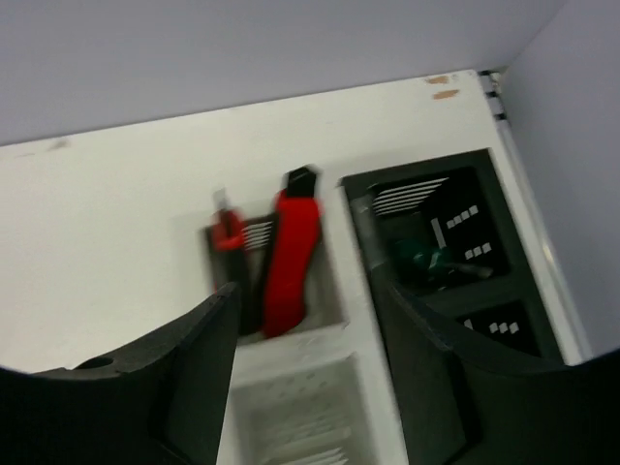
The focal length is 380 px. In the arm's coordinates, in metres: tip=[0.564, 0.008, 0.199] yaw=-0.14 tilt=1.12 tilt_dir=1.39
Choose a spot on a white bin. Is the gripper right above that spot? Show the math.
White bin: at (354, 320)
Where the gripper would land: (297, 318)
Error right in the picture ~ 0.031 m
Error up in the picture ~ -0.005 m
Picture right, in the arm's axes = (cos(yaw), sin(yaw)) = (cos(-0.14), sin(-0.14)) = (0.990, -0.140)
Picture up, in the arm's axes = (-sin(yaw), cos(yaw)) = (0.140, 0.990)
Move = error right * picture right + error up * picture up = 0.031 * (0.990, -0.140) + (-0.005) * (0.140, 0.990) = (0.030, -0.009) m
New position = tip + move = (0.564, 0.008) + (0.030, -0.009) = (0.594, -0.001) m
Distance to move = sqrt(0.030**2 + (-0.009)**2) = 0.031 m
Lined up (within 0.02 m)? 0.031 >= 0.02, so no
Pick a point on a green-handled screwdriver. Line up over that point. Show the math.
Green-handled screwdriver: at (426, 260)
Where the gripper would land: (297, 318)
Error right in the picture ~ 0.100 m
Error up in the picture ~ 0.043 m
Picture right, in the arm's axes = (cos(yaw), sin(yaw)) = (cos(-0.14), sin(-0.14)) = (0.990, -0.140)
Picture up, in the arm's axes = (-sin(yaw), cos(yaw)) = (0.140, 0.990)
Move = error right * picture right + error up * picture up = 0.100 * (0.990, -0.140) + 0.043 * (0.140, 0.990) = (0.105, 0.029) m
New position = tip + move = (0.564, 0.008) + (0.105, 0.029) = (0.669, 0.037) m
Distance to move = sqrt(0.105**2 + 0.029**2) = 0.109 m
Lined up already (within 0.02 m)? 0.109 >= 0.02, so no
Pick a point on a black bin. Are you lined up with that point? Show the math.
Black bin: at (504, 203)
Where the gripper would land: (297, 318)
Error right in the picture ~ 0.134 m
Error up in the picture ~ 0.069 m
Picture right, in the arm's axes = (cos(yaw), sin(yaw)) = (cos(-0.14), sin(-0.14)) = (0.990, -0.140)
Picture up, in the arm's axes = (-sin(yaw), cos(yaw)) = (0.140, 0.990)
Move = error right * picture right + error up * picture up = 0.134 * (0.990, -0.140) + 0.069 * (0.140, 0.990) = (0.142, 0.050) m
New position = tip + move = (0.564, 0.008) + (0.142, 0.050) = (0.706, 0.058) m
Distance to move = sqrt(0.142**2 + 0.050**2) = 0.151 m
Lined up (within 0.02 m)? 0.151 >= 0.02, so no
